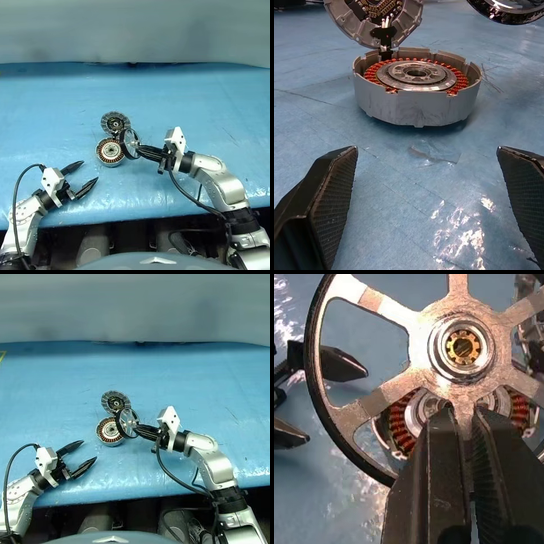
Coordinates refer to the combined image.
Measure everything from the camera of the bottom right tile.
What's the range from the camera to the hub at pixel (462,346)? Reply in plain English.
Depth: 97 millimetres.
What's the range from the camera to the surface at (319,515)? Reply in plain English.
Depth: 201 millimetres.
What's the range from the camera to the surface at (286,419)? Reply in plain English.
Depth: 272 millimetres.
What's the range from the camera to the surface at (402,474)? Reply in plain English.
Depth: 76 millimetres.
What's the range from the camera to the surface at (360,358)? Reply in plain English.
Depth: 312 millimetres.
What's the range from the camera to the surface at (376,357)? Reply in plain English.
Depth: 308 millimetres.
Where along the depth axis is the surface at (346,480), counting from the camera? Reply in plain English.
Somewhere near 214 millimetres.
